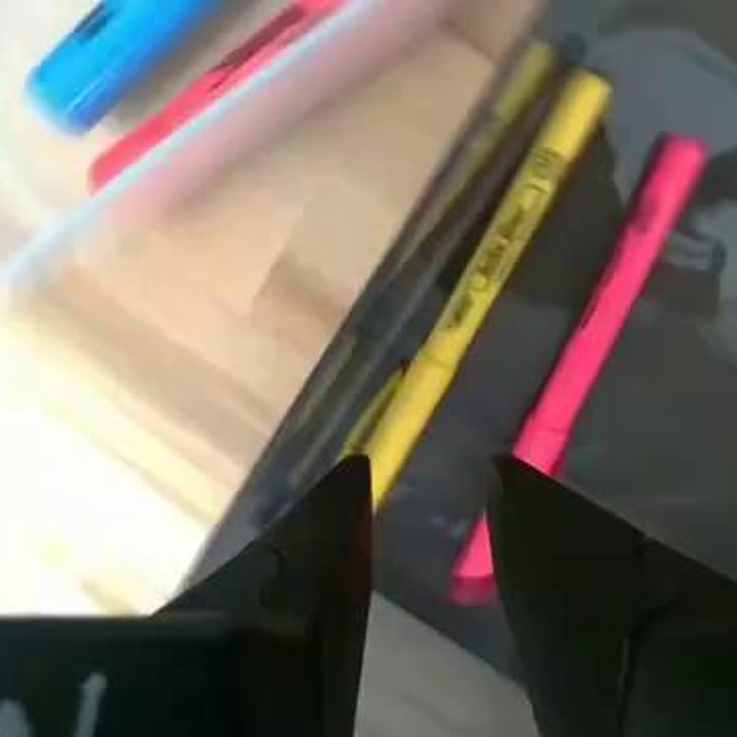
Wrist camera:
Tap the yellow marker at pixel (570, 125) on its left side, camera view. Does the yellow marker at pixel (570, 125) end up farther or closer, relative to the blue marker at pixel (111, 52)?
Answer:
Farther
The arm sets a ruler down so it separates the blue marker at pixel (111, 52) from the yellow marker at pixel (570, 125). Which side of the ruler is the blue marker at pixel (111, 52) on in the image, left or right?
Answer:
Left
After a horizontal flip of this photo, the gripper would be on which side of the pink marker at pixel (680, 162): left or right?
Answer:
Right
